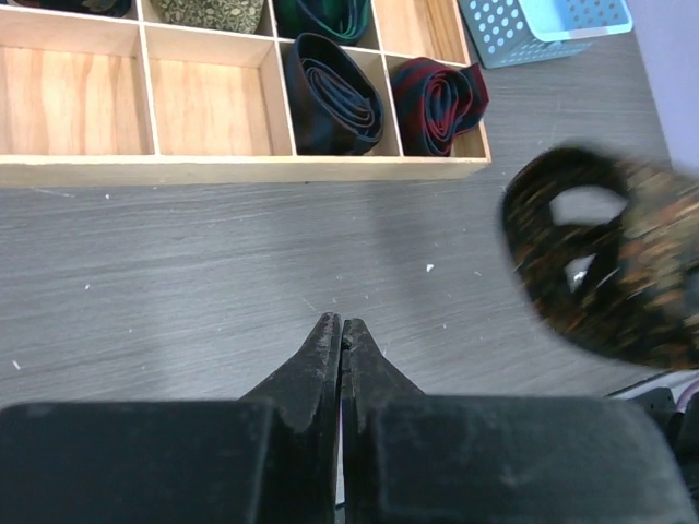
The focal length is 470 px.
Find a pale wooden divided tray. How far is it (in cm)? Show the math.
Location: (130, 100)
Edge pixels: (224, 33), (224, 182)
Span in pixels = 182 - 33 = 149 px
Real span ~ 12.3 cm
Depth = focal length * real span / span in pixels = 470 * 12.3 / 149 = 38.8 cm
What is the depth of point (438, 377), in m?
0.474
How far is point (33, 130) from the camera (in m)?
0.350
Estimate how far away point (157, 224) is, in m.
0.382
